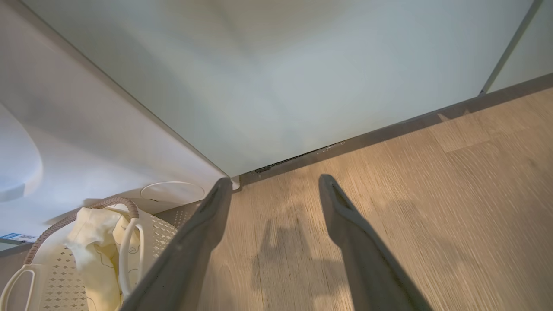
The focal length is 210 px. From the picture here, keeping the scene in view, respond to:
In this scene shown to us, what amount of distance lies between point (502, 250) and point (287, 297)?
1.022 ft

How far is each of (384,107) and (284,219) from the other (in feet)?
0.830

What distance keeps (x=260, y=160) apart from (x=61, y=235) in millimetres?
428

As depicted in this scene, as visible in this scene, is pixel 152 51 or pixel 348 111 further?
pixel 348 111

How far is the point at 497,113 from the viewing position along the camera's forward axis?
1.177 ft

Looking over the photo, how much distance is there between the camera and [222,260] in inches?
15.60

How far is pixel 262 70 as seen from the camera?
0.674 feet

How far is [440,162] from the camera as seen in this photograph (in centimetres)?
35.2

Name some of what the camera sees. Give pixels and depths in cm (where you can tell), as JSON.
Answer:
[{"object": "small blue label", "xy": [15, 237]}, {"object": "washing machine", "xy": [87, 142], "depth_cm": 24.4}]

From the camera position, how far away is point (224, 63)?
0.631 feet

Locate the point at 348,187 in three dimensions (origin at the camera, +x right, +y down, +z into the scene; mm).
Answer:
(132, 59, 380)

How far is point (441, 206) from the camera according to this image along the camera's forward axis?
319 mm

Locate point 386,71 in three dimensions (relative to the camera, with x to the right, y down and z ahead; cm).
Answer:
(12.5, -9.4, 23.4)

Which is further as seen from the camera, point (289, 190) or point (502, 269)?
point (289, 190)

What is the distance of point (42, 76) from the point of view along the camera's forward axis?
0.169 meters

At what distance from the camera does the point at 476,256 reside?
0.274 metres

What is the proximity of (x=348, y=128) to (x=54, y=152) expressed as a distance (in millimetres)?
390

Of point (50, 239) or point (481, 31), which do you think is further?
point (50, 239)
